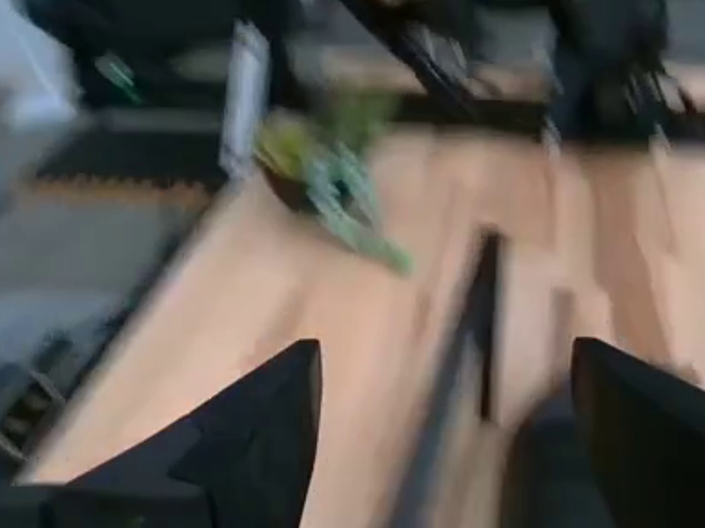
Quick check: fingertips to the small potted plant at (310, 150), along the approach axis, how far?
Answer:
418 mm.
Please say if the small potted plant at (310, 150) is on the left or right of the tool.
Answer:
Left.
